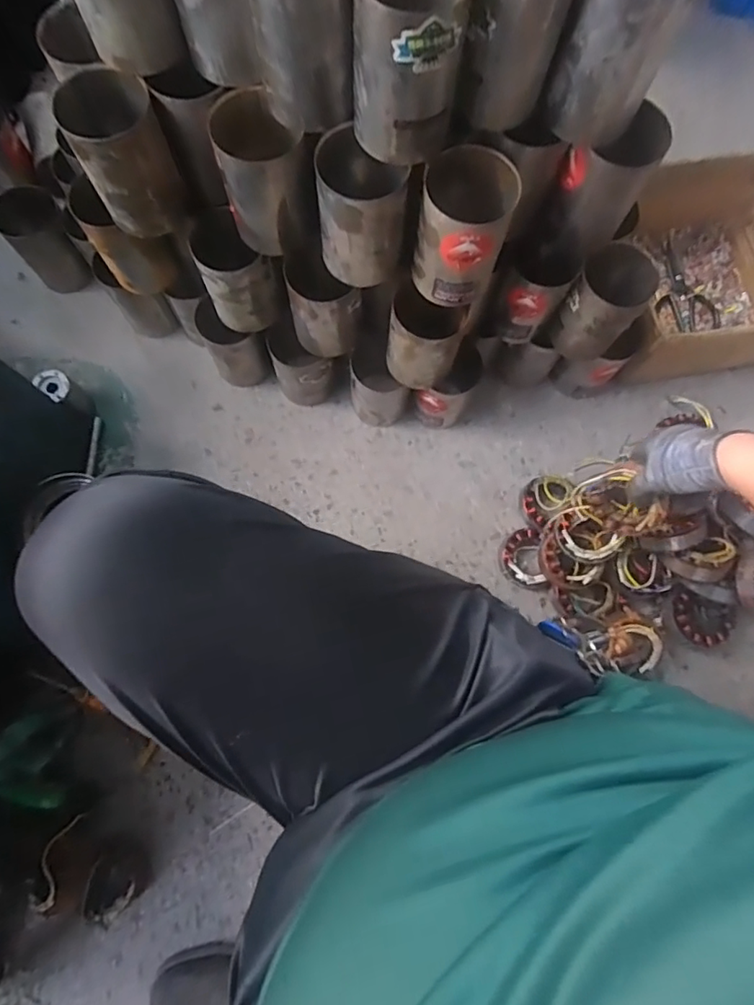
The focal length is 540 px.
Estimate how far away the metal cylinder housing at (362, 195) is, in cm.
58.2
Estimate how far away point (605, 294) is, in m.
0.675
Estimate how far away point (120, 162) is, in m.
0.549
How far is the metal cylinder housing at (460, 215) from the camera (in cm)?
57.6
